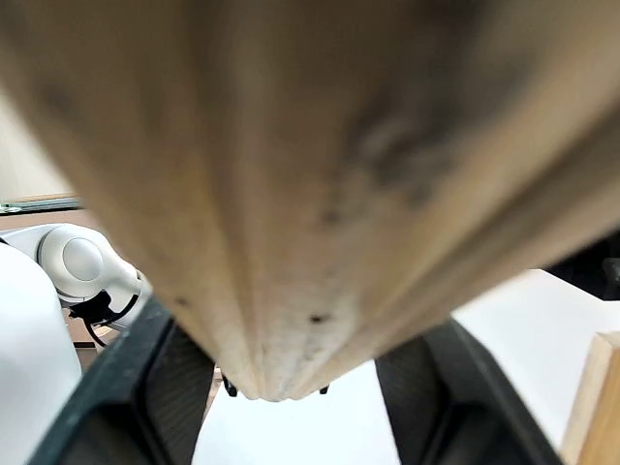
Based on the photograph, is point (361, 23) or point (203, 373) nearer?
point (361, 23)

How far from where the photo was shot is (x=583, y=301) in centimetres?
61.3

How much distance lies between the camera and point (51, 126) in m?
0.062

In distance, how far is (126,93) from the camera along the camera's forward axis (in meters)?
0.052

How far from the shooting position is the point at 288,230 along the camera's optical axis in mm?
56

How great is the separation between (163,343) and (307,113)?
0.050 m

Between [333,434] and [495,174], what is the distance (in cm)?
41.7

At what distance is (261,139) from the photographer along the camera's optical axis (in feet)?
0.170

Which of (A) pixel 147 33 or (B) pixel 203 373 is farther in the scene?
(B) pixel 203 373

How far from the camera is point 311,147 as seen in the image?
52 mm

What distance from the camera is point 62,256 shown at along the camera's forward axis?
27.1 centimetres

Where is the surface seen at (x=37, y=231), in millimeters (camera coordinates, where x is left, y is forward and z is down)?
(244, 267, -17)

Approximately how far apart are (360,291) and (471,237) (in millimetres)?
24

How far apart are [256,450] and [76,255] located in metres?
0.308

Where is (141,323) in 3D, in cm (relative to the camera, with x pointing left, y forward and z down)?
(3.3, 6.0, 1.5)

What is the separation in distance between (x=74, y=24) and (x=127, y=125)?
0.018 metres

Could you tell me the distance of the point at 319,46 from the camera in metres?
0.048

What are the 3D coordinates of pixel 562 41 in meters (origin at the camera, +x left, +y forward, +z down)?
(-0.042, 0.047, -0.034)

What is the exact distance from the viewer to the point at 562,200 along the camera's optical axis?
5.6 centimetres
